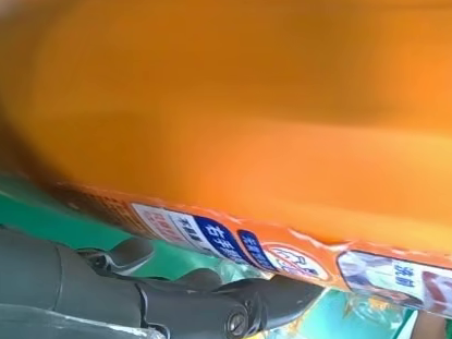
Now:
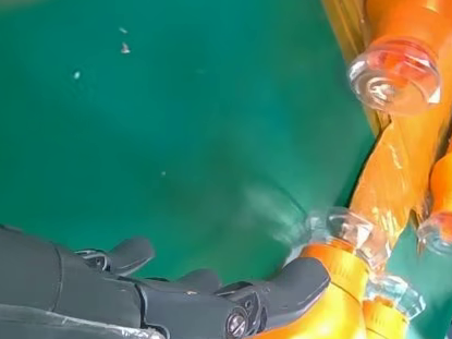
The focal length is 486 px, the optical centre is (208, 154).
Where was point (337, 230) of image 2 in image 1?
hidden
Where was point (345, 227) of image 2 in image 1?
hidden
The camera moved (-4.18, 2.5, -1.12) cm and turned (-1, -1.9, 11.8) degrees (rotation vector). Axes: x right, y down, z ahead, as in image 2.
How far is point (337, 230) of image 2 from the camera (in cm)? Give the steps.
Match in image 1: hidden, so can't triangulate
Depth by eye ≈ 37.1 cm
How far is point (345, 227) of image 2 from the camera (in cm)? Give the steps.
Match in image 1: hidden, so can't triangulate
Depth by eye ≈ 37.2 cm
